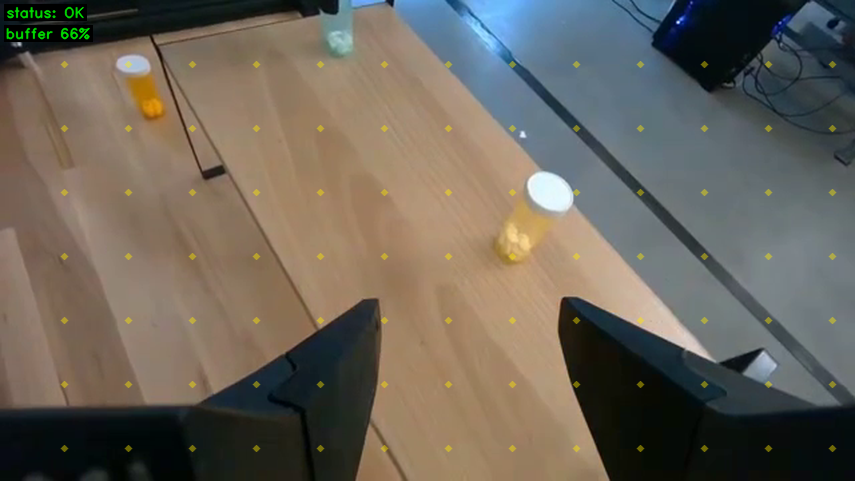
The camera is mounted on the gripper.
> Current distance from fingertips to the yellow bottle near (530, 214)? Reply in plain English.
Distance is 0.139 metres.
